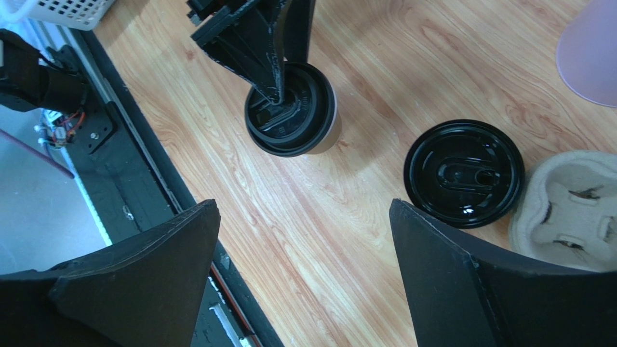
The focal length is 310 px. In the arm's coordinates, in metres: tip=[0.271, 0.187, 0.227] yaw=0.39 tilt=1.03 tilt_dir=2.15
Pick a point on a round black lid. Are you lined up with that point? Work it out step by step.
Round black lid: pixel (463, 162)
Going straight down, the gripper lands at: (361, 208)
Error right in the picture ≈ 0.097 m
Error up in the picture ≈ 0.039 m
Picture right, in the arm's axes = (cos(yaw), sin(yaw)) = (cos(0.39), sin(0.39)) = (0.925, 0.380)
Picture up, in the arm's axes = (-sin(yaw), cos(yaw)) = (-0.380, 0.925)
Move = error right × picture right + error up × picture up = 0.097 × (0.925, 0.380) + 0.039 × (-0.380, 0.925) = (0.075, 0.073) m
New position = tip + move = (0.271, 0.187) + (0.075, 0.073) = (0.346, 0.260) m
Length of the move = √(0.075² + 0.073²) = 0.105 m
Lined up (within 0.02 m)? 0.105 ≥ 0.02, so no
